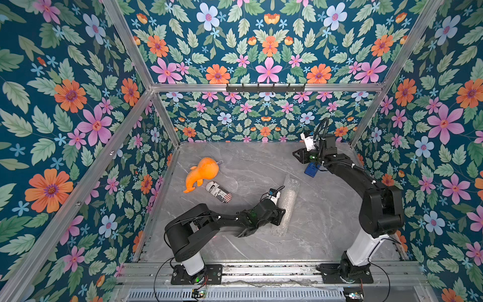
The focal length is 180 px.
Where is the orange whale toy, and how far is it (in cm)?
(208, 169), 101.2 cm
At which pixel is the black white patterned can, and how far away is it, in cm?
(216, 190), 96.7 cm
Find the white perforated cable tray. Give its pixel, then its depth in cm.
(135, 293), 71.8 cm
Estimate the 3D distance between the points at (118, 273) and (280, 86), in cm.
110.0
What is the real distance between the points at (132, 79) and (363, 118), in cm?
124.6
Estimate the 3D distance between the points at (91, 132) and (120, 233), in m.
0.429
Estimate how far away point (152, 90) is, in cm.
94.3
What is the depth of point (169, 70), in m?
0.890
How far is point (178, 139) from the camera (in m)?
1.247
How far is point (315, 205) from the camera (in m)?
0.949
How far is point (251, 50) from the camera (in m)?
0.827
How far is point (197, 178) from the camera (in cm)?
101.2
